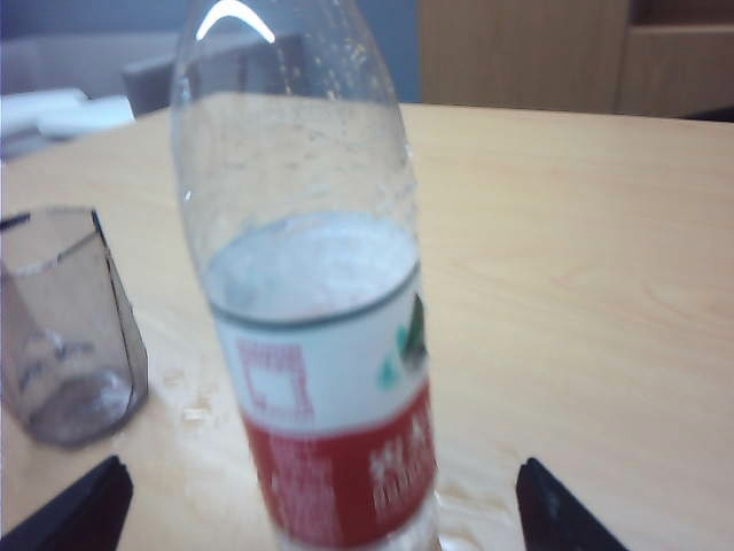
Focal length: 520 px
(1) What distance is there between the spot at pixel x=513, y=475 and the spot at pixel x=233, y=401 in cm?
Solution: 15.0cm
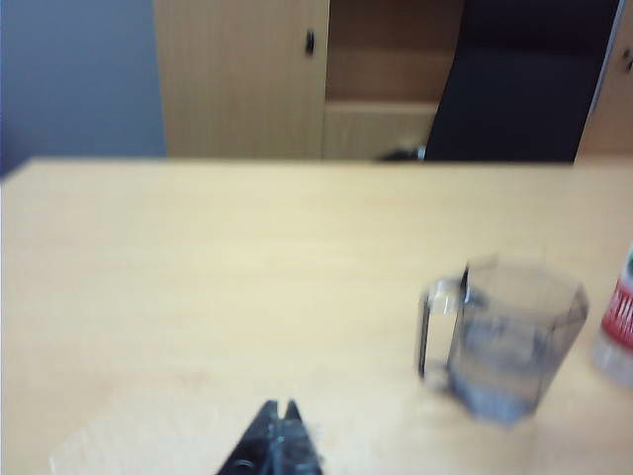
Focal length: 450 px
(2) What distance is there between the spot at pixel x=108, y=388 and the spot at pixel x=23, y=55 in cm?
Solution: 174.1cm
